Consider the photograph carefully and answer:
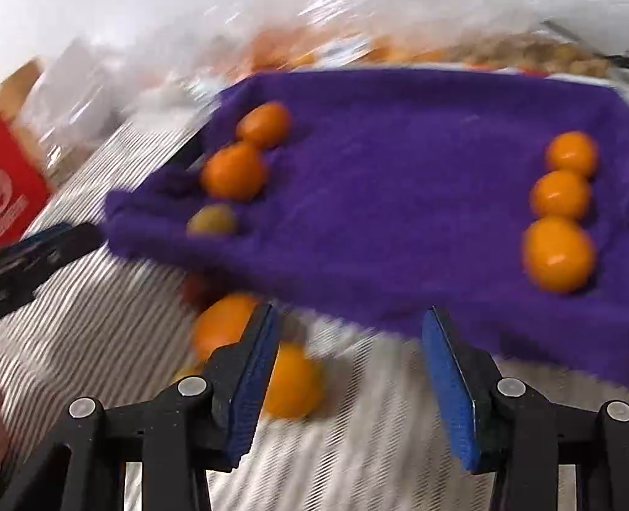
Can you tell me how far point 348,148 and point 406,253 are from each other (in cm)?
11.1

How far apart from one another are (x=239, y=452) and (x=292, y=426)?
9.6 centimetres

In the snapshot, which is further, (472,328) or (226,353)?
(472,328)

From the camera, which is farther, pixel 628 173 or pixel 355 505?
pixel 628 173

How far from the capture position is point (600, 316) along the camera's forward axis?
111 mm

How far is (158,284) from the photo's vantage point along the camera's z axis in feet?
0.781

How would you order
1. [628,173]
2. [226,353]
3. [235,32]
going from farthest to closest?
[235,32] > [628,173] > [226,353]

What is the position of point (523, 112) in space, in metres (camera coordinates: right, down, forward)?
(0.156, -0.105, 0.238)

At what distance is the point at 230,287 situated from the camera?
212mm

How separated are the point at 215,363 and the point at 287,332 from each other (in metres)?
0.104

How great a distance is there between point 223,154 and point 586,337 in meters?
0.234

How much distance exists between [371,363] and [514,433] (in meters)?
0.108

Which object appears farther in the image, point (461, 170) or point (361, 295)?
point (461, 170)

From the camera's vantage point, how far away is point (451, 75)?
260 mm

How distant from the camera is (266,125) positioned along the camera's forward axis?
0.283 metres

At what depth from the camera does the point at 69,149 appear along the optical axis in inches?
19.32

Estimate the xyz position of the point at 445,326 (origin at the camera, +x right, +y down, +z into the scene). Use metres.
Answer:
(0.036, 0.020, 0.099)

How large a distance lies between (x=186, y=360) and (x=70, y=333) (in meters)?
0.109

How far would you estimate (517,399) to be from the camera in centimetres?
7.1

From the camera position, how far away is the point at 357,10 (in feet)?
1.107

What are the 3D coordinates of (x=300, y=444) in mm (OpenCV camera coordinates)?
(-7, 82, 150)

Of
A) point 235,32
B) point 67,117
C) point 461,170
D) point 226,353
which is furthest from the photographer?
point 67,117

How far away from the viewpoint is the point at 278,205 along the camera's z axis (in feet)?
0.812
